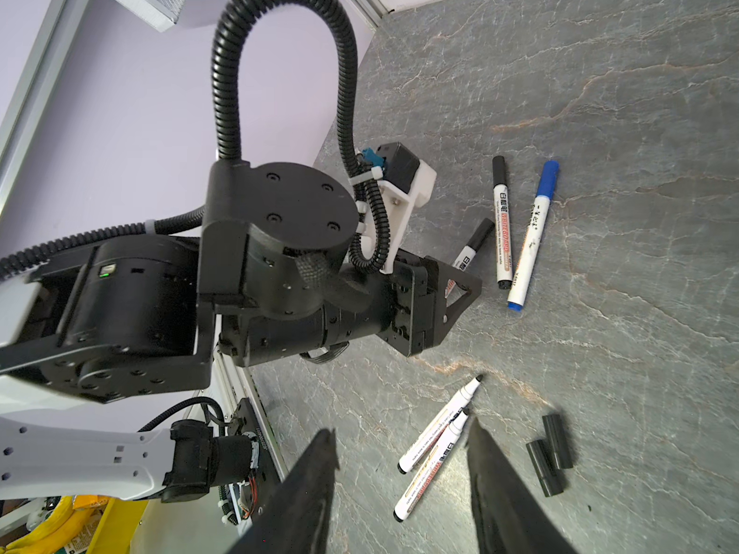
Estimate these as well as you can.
What's the depth of the uncapped pens at column 441, row 423 in this frame? (Unit: inches) Digits only.
11.7

How far off is the short black loose pen caps at column 557, row 441 from whoever took this picture? (Unit: inches) Digits only.
8.9

what's the real distance the uncapped pens at column 441, row 423 to the short black loose pen caps at column 557, row 441
(Unit: inches) Digits only.
4.1

Is the spot at column 311, row 448 or is the spot at column 447, row 147 the farther one from the camera?
spot at column 447, row 147

Find the distance between the spot at column 690, row 459 and the spot at column 311, row 448. (Unit: inches) Digits only.
9.5

How far is the spot at column 569, row 313 located from the spot at column 251, row 302? (Unit: inches) Digits only.
9.5

What is the distance between the spot at column 172, row 186 and the spot at column 447, row 147, measured point to point? (Unit: inches) Digits only.
19.6

